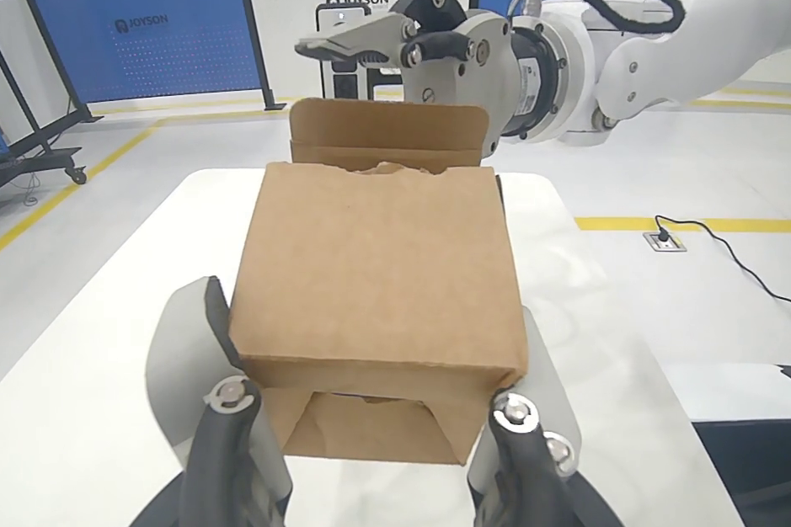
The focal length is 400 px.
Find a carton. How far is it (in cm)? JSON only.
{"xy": [375, 258], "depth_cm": 11.5}
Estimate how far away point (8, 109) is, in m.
2.407
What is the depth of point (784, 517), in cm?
50.1
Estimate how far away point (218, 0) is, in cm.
248.0
